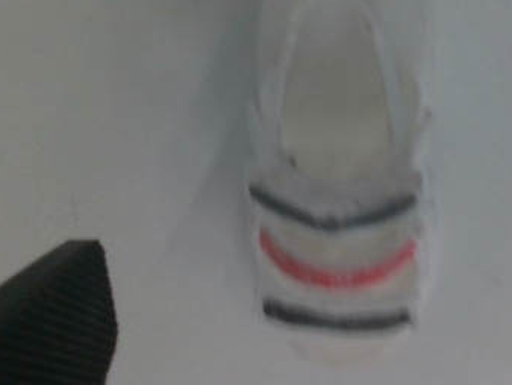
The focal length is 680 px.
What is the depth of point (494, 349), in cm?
22.0
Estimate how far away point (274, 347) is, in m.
0.23
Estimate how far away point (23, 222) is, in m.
0.22
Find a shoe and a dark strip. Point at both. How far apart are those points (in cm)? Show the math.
Shoe: pixel (341, 203), depth ~ 18.0 cm
Dark strip: pixel (294, 316), depth ~ 19.4 cm
Difference in the image plane ~ 3.6 cm
Depth difference = 19.4 - 18.0 = 1.4 cm
Total distance = sqrt(difference in the image plane**2 + depth difference**2) = sqrt(3.6**2 + 1.4**2) = 3.9 cm
